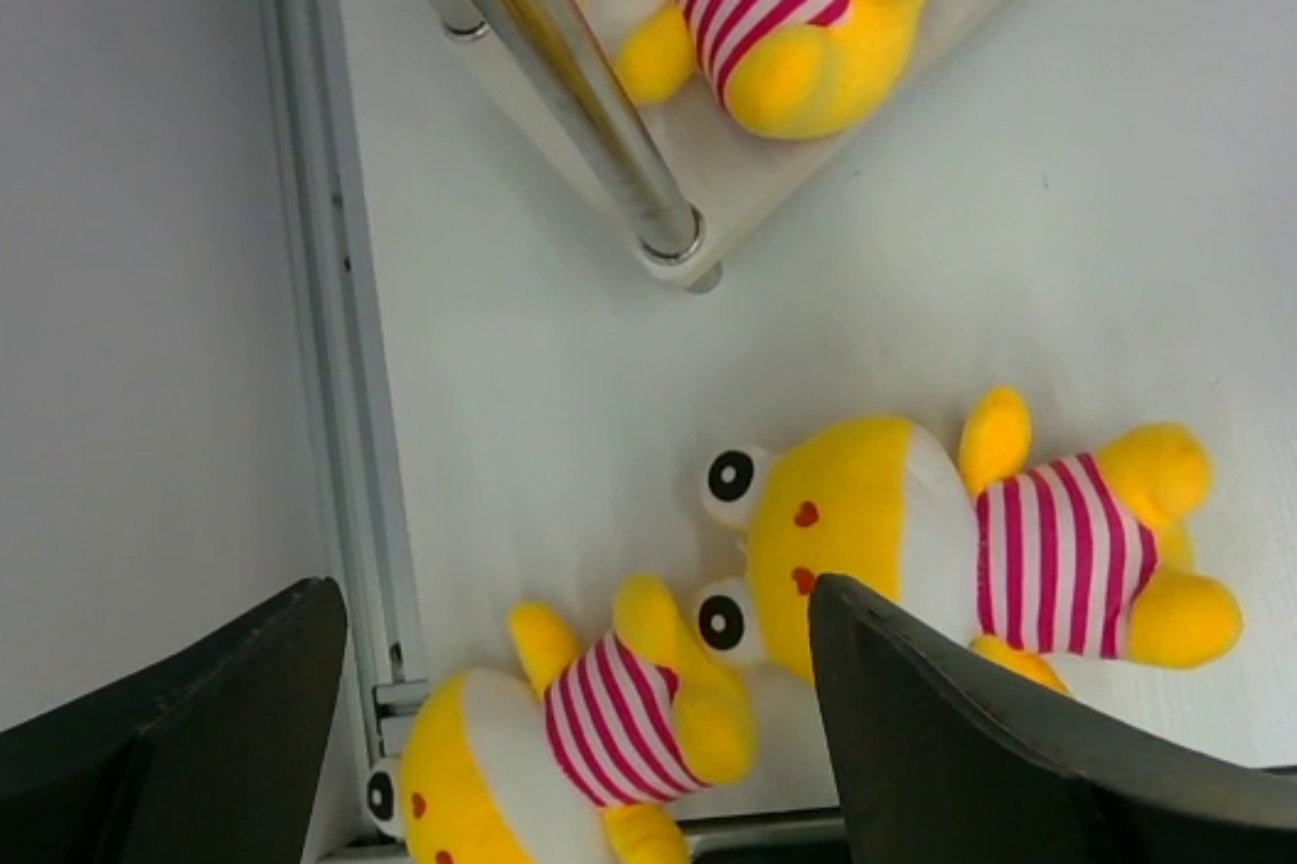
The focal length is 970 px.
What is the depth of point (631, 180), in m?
0.350
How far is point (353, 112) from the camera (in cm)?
57.5
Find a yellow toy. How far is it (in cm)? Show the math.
Location: (522, 796)
Edges: (408, 849), (729, 672)
Span in the image = √((729 − 408)² + (849 − 672)²) = 367 px
True span ≈ 16.7 cm
Depth = focal length × true span ÷ span in the image = 970 × 16.7 ÷ 367 = 44.1 cm
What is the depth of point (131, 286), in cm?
47.7
